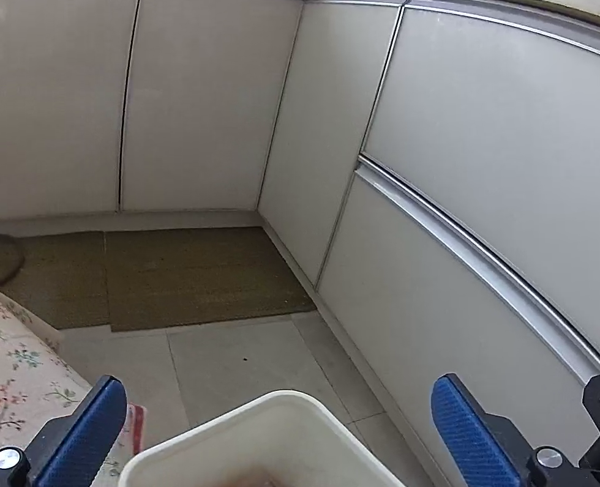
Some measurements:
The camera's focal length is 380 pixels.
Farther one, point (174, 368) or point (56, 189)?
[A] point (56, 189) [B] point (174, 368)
[A] point (56, 189)
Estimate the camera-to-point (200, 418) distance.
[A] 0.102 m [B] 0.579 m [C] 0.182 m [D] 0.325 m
[B] 0.579 m
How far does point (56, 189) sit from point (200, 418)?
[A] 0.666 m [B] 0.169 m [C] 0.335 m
[A] 0.666 m
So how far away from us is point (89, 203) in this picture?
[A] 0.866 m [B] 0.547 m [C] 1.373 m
[A] 0.866 m
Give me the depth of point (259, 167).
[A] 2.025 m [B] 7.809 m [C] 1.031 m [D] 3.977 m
[C] 1.031 m
